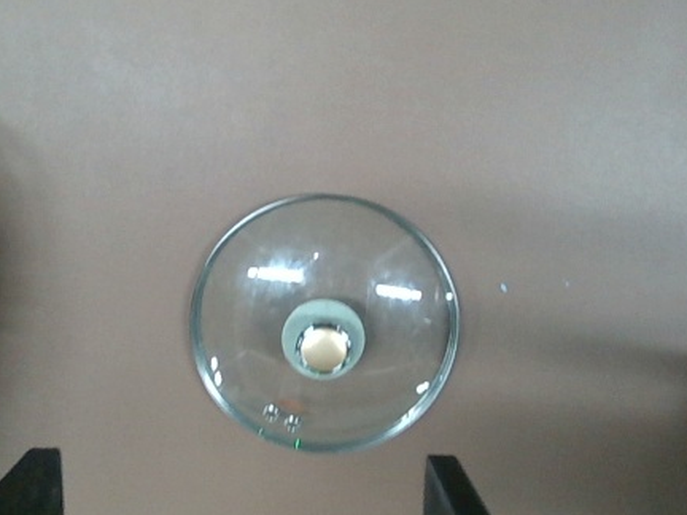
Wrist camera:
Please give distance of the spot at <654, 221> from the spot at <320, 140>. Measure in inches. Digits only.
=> 11.8
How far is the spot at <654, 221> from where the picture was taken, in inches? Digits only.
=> 22.1
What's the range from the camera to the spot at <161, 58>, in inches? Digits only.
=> 20.2
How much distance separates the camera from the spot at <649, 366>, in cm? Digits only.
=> 58.4
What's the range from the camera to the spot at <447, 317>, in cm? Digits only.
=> 56.5
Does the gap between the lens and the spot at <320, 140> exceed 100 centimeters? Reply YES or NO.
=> NO
